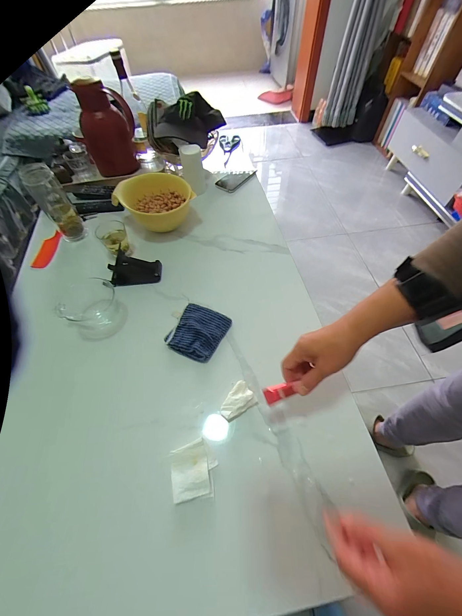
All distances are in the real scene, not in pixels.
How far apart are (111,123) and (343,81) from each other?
1.875 metres

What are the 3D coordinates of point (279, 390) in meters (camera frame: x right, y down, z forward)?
(0.070, 0.121, 0.371)

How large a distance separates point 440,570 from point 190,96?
1046 mm

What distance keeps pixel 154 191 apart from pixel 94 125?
0.297 metres

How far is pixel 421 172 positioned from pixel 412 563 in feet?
5.831

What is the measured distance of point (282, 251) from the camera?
671 millimetres

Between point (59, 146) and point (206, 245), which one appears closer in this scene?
point (206, 245)

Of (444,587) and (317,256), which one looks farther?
(317,256)

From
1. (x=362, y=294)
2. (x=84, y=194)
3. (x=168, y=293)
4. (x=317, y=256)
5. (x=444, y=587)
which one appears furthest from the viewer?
(x=317, y=256)

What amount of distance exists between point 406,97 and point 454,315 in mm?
2179

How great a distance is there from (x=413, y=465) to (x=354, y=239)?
1.087m

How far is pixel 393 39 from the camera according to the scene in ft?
5.298

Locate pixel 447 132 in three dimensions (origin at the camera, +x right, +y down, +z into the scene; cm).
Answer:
(116.3, -94.2, 136.8)

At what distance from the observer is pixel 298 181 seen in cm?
180.7

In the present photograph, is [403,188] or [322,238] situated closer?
[322,238]

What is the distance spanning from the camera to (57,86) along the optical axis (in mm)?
1563

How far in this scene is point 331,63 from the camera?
78.11 inches

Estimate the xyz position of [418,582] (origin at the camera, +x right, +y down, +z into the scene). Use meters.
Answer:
(0.153, 0.224, 0.208)

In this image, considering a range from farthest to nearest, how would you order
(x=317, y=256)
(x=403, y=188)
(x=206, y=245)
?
(x=403, y=188), (x=317, y=256), (x=206, y=245)

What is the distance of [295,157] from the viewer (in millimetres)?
2015

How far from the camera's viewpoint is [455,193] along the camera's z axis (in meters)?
1.247

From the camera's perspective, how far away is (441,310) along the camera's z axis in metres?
0.273

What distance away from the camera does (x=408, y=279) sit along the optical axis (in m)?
0.292
